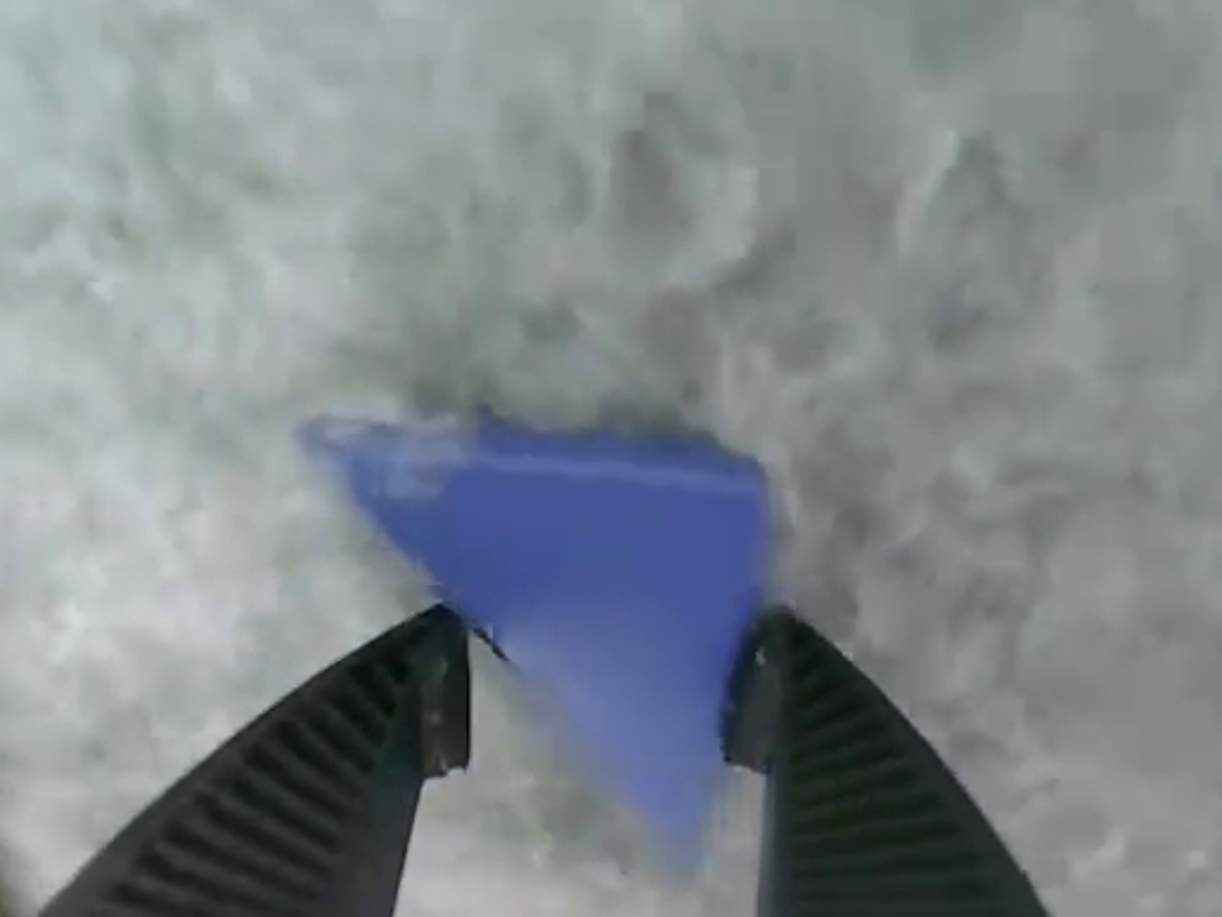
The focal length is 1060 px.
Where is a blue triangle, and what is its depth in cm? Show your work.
Location: (593, 543)
Endpoints: (495, 649), (723, 449)
Size in the image = √((723 - 495)² + (649 - 449)²) = 303 px
Real size ≈ 3.5 cm
Depth = focal length × real size / size in the image = 1060 × 3.5 / 303 = 12.2 cm
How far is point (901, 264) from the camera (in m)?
0.11
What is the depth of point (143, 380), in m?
0.12
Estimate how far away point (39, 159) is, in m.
0.11
